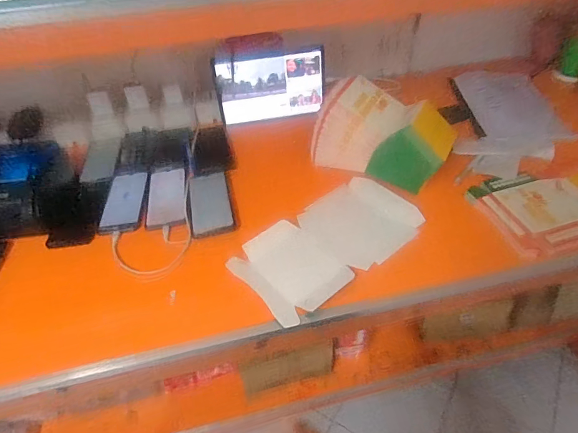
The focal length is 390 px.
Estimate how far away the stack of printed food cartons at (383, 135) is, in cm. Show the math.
Edges: (317, 114), (449, 155)
Actual span across the line of sight ≈ 24.7 cm
Span in the image = √((449 - 317)² + (155 - 114)²) = 138 px
Distance from the camera = focal length · actual span / span in the image = 390 · 24.7 / 138 = 69.8 cm
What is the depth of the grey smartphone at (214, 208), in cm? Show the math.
Edges: (204, 175), (215, 234)
Actual span across the line of sight ≈ 11.2 cm
Span in the image = √((215 - 204)² + (234 - 175)²) = 60 px
Distance from the camera = focal length · actual span / span in the image = 390 · 11.2 / 60 = 72.8 cm
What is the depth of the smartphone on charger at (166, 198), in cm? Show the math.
Edges: (166, 169), (166, 227)
Actual span across the line of sight ≈ 11.0 cm
Span in the image = 227 - 169 = 58 px
Distance from the camera = focal length · actual span / span in the image = 390 · 11.0 / 58 = 74.0 cm
